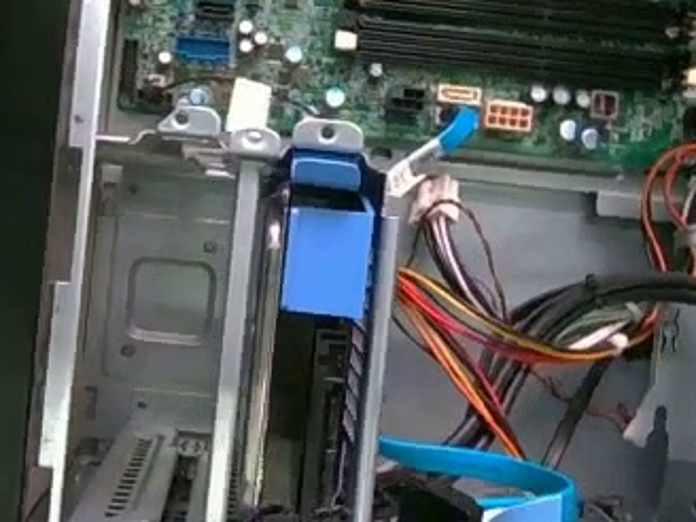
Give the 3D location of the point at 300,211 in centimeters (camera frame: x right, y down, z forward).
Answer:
(-1.2, -1.3, 21.1)

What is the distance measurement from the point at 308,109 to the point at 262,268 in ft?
0.48

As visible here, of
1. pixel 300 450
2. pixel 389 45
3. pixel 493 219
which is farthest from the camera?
pixel 493 219

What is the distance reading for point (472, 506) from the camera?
0.17m

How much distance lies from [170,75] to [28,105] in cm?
16.3

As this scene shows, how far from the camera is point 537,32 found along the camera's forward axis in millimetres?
359

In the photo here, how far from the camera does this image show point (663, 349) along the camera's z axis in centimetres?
33.1

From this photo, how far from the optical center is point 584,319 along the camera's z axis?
36.2cm

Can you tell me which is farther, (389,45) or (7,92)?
(389,45)

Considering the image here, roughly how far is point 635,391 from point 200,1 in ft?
0.83

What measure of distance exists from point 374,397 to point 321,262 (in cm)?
4.1

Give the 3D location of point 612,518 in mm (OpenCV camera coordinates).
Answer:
(114, 112, 385)

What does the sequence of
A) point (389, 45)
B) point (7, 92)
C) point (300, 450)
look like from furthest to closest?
point (389, 45) → point (300, 450) → point (7, 92)

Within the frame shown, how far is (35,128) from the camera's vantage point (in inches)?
7.34

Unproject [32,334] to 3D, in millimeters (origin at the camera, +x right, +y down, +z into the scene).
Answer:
(-73, 17, 189)

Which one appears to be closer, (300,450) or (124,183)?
(300,450)

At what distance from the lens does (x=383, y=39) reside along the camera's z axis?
349mm

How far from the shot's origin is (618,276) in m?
0.32

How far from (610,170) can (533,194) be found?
0.03m

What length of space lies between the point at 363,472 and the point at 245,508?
0.03 meters

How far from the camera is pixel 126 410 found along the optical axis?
36.4 centimetres

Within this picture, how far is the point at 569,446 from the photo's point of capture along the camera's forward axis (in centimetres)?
38.9
